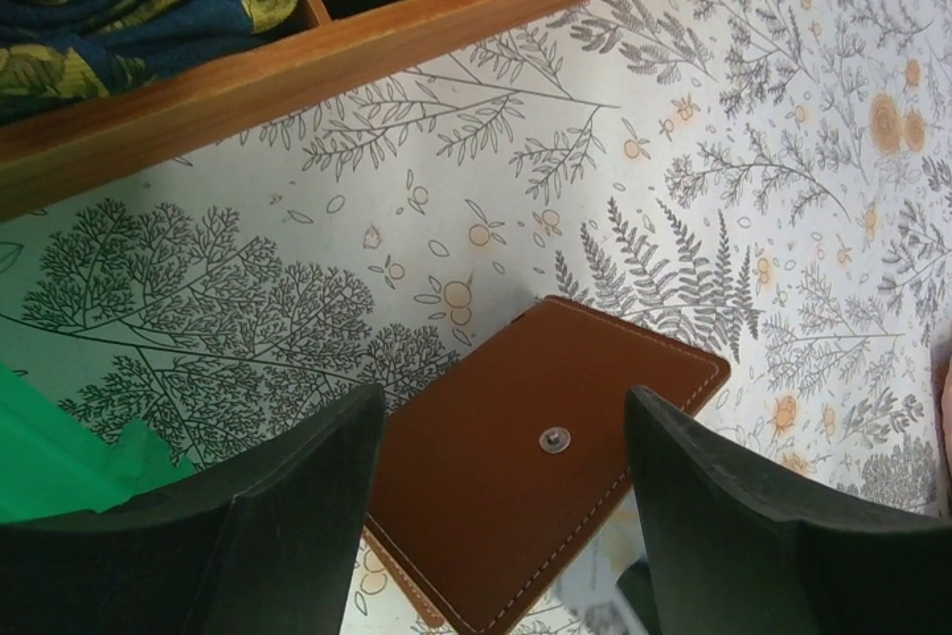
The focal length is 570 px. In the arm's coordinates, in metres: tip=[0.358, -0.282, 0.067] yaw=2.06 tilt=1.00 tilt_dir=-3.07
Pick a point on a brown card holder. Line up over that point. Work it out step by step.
Brown card holder: at (492, 506)
Going straight down, the gripper lands at: (432, 381)
Offset right in the picture ≈ -0.004 m
Offset up in the picture ≈ -0.029 m
Picture right, in the arm's axes = (cos(yaw), sin(yaw)) = (cos(2.06), sin(2.06)) = (-0.470, 0.883)
Picture up, in the arm's axes = (-sin(yaw), cos(yaw)) = (-0.883, -0.470)
Move = offset right × picture right + offset up × picture up = -0.004 × (-0.470, 0.883) + (-0.029) × (-0.883, -0.470) = (0.027, 0.010) m
Target = tip + move = (0.358, -0.282) + (0.027, 0.010) = (0.385, -0.272) m
Length of the move = √(0.027² + 0.010²) = 0.029 m
Already lined up (within 0.02 m)? 0.029 ≥ 0.02, so no
